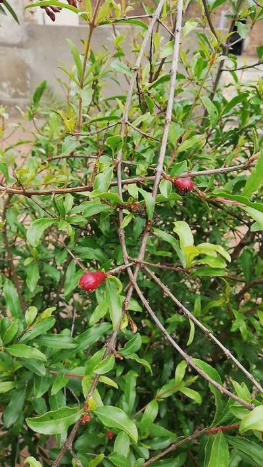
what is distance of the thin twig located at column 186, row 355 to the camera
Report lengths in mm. It's 584 millimetres away.
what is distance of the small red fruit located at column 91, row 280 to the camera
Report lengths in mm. It's 627 millimetres away.
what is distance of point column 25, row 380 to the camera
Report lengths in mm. It's 779 millimetres away.
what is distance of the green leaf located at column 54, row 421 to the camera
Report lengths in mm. It's 584 millimetres away.
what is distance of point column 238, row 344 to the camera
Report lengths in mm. It's 936 millimetres away.
